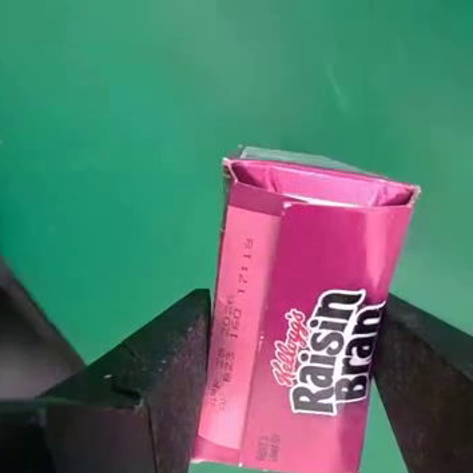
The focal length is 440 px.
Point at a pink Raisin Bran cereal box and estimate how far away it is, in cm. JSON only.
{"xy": [306, 321], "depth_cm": 9.5}
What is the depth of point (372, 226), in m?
0.091
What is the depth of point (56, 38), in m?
0.292
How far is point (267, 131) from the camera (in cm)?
28.4
